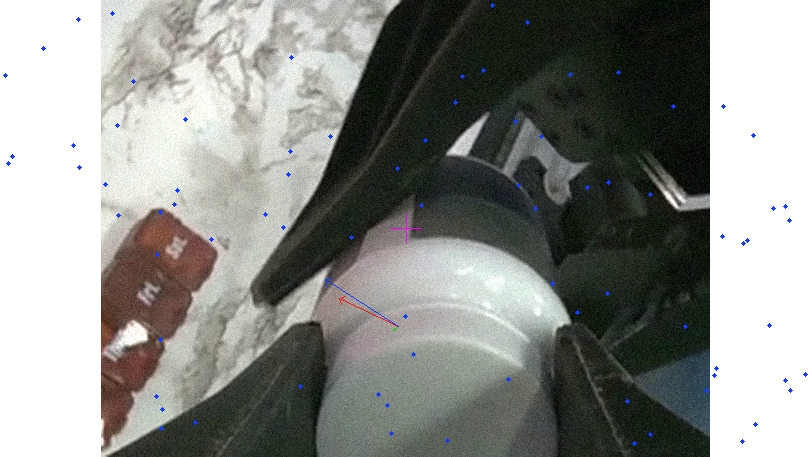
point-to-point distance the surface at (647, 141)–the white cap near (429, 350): 85mm
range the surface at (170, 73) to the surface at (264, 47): 75mm
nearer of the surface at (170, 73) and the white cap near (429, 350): the white cap near (429, 350)
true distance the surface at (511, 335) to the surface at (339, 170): 73mm
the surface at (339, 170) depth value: 192mm
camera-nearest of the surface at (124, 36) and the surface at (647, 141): the surface at (647, 141)
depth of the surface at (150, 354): 395mm
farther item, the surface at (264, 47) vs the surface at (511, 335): the surface at (264, 47)
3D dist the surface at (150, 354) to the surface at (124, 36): 178mm
